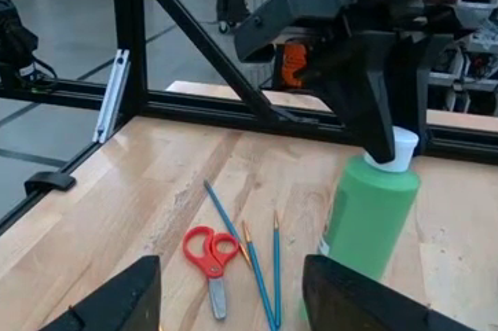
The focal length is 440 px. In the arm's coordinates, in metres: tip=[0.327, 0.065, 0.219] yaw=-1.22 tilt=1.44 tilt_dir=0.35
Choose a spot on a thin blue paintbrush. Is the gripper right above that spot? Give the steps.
Thin blue paintbrush: at (251, 249)
Spot straight below the gripper: below the picture
Offset right in the picture ≈ 0.053 m
Offset up in the picture ≈ 0.283 m
Picture right, in the arm's axes = (cos(yaw), sin(yaw)) = (cos(-1.22), sin(-1.22)) = (0.344, -0.939)
Picture up, in the arm's axes = (-sin(yaw), cos(yaw)) = (0.939, 0.344)
Move = offset right · picture right + offset up · picture up = 0.053 · (0.344, -0.939) + 0.283 · (0.939, 0.344) = (0.284, 0.048) m
Target = tip + move = (0.327, 0.065) + (0.284, 0.048) = (0.611, 0.113) m
Distance to move = √(0.284² + 0.048²) = 0.288 m
Lined up (within 0.02 m)? 0.288 ≥ 0.02, so no
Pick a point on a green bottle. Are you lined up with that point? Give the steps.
Green bottle: at (376, 191)
Spot straight below the gripper: below the picture
Offset right in the picture ≈ 0.109 m
Offset up in the picture ≈ 0.161 m
Picture right, in the arm's axes = (cos(yaw), sin(yaw)) = (cos(-1.22), sin(-1.22)) = (0.344, -0.939)
Picture up, in the arm's axes = (-sin(yaw), cos(yaw)) = (0.939, 0.344)
Move = offset right · picture right + offset up · picture up = 0.109 · (0.344, -0.939) + 0.161 · (0.939, 0.344) = (0.189, -0.047) m
Target = tip + move = (0.327, 0.065) + (0.189, -0.047) = (0.516, 0.018) m
Distance to move = √(0.189² + (-0.047)²) = 0.195 m
Lined up (within 0.02 m)? 0.195 ≥ 0.02, so no
